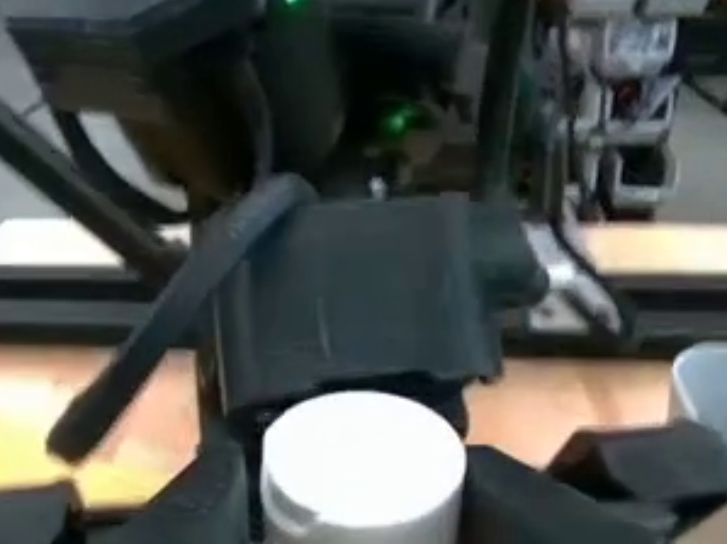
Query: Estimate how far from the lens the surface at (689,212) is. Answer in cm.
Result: about 279.4cm
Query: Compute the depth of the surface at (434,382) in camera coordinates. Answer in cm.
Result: about 12.8cm
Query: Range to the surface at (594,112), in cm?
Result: about 206.4cm
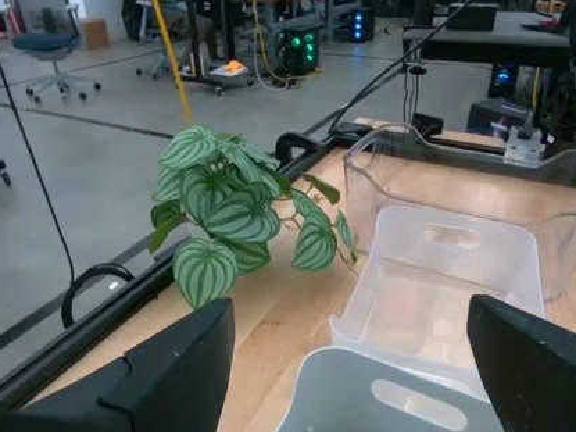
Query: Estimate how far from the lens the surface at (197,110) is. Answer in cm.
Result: about 391.7cm
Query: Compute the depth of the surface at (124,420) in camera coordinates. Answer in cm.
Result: about 5.7cm
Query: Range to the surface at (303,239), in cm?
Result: about 42.3cm
